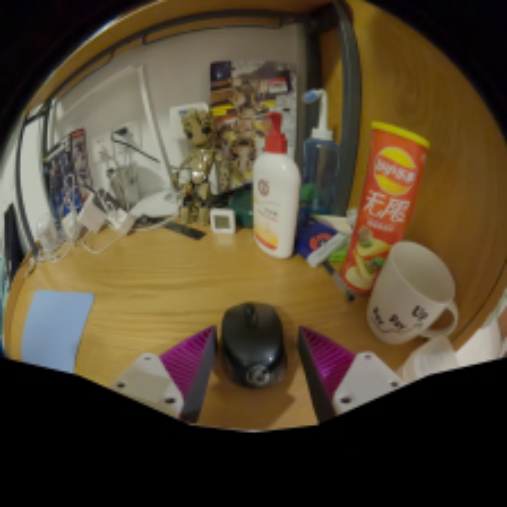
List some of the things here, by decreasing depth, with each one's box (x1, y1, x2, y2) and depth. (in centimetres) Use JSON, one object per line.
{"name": "gold robot figurine", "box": [172, 109, 226, 226], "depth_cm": 38.6}
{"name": "white power adapter", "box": [77, 195, 106, 233], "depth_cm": 35.0}
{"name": "white power adapter", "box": [106, 208, 136, 235], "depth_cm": 34.5}
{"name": "white cable", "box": [95, 190, 115, 217], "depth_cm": 33.0}
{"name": "white pump bottle", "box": [254, 113, 301, 258], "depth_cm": 22.4}
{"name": "black computer mouse", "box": [222, 303, 287, 387], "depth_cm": 16.1}
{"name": "red chip canister", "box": [340, 122, 430, 294], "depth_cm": 12.9}

